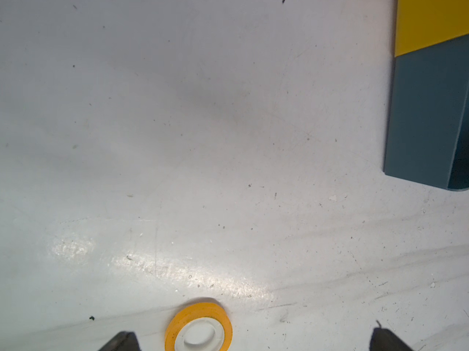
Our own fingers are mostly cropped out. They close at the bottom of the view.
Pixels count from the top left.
Measured at the fingertips, my distance to the orange tape roll at [199, 331] is 5.1 inches.
